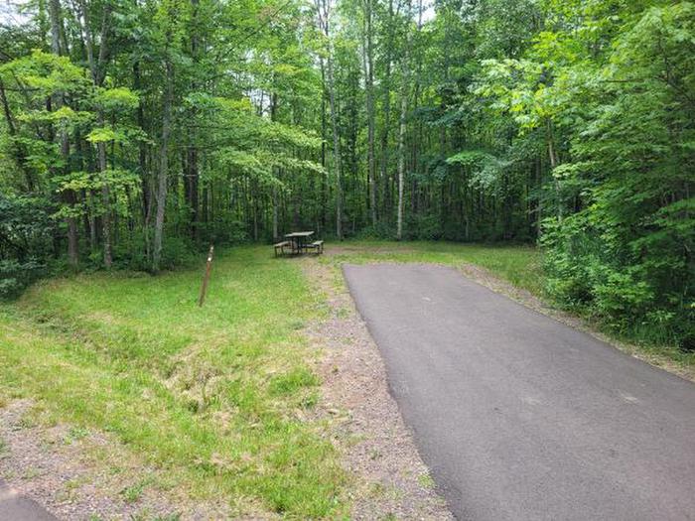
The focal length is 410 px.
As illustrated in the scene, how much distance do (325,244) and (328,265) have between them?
7.23 meters

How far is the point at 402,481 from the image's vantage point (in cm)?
330

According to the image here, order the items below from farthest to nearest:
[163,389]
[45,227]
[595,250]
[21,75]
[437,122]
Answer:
[437,122], [45,227], [21,75], [595,250], [163,389]

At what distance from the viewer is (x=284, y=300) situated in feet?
29.0

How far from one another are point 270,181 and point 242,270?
10.8 feet

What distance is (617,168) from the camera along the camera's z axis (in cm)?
673

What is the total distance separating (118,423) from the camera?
179 inches

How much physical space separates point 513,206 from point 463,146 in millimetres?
4281

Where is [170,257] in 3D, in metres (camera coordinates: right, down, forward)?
(-5.62, -0.09, 13.06)

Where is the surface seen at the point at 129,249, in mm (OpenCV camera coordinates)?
(-6869, -344, 12992)

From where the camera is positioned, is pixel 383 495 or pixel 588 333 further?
pixel 588 333

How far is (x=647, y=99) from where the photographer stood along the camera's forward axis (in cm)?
547

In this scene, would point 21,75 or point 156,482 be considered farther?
point 21,75

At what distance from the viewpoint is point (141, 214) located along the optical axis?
1930 cm

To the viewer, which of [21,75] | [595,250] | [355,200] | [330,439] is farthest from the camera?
[355,200]

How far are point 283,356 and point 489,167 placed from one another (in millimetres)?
12087

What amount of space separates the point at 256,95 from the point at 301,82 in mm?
8002

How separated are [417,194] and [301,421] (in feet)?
69.3

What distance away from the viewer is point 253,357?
5992mm

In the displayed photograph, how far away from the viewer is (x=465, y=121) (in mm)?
18891

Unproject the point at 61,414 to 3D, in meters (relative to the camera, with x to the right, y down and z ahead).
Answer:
(-3.27, 1.76, 4.71)

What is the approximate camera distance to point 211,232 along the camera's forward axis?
63.7 feet

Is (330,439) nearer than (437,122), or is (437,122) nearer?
(330,439)
